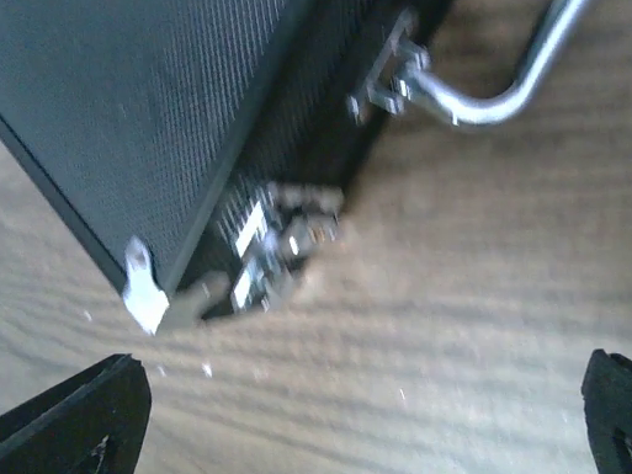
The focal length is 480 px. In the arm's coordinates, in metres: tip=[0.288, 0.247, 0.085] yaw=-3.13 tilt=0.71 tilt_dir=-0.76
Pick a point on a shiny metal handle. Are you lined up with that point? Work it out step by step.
Shiny metal handle: pixel (462, 111)
Where the gripper would land if lowered straight down: (481, 323)
Offset right in the picture ≈ 0.001 m
Offset up in the picture ≈ 0.065 m
Picture right, in the arm's axes = (cos(yaw), sin(yaw)) = (cos(-3.13), sin(-3.13)) = (-1.000, -0.012)
Picture up, in the arm's axes = (-sin(yaw), cos(yaw)) = (0.012, -1.000)
Move = offset right × picture right + offset up × picture up = 0.001 × (-1.000, -0.012) + 0.065 × (0.012, -1.000) = (0.000, -0.065) m
New position = tip + move = (0.288, 0.247) + (0.000, -0.065) = (0.288, 0.182) m
Length of the move = √(0.000² + (-0.065)²) = 0.065 m
Lined up (within 0.02 m)? 0.065 ≥ 0.02, so no
